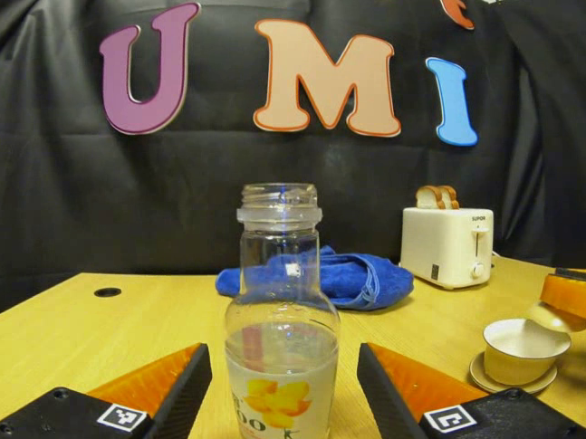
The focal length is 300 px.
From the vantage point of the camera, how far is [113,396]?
3.03 inches

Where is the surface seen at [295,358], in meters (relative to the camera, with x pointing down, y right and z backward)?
(0.065, 0.001, -0.106)

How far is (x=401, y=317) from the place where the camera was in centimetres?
35.7

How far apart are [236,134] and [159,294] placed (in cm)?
35.8

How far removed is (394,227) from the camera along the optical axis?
1.994ft

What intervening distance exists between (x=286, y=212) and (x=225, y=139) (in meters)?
0.447

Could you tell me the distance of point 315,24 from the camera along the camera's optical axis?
503mm

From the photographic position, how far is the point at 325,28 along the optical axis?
50.7cm

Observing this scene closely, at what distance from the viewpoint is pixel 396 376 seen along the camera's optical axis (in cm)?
10.6

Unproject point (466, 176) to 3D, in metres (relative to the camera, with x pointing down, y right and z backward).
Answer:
(-0.125, 0.437, -0.627)

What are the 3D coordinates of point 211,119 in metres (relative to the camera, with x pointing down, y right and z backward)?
(-0.216, -0.152, -0.501)

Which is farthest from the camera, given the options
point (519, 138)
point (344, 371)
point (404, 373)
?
point (519, 138)

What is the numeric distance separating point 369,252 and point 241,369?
0.534m

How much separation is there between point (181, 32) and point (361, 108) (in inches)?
16.87

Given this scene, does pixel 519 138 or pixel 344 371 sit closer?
pixel 344 371

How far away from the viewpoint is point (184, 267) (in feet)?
1.825

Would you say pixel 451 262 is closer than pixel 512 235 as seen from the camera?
Yes

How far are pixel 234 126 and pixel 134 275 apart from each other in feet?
1.337

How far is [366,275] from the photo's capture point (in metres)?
0.406

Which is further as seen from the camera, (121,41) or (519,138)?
(519,138)

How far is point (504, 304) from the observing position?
34.8 centimetres

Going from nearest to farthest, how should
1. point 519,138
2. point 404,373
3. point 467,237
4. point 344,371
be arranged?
point 404,373 < point 344,371 < point 467,237 < point 519,138

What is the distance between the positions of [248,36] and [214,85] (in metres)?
0.149
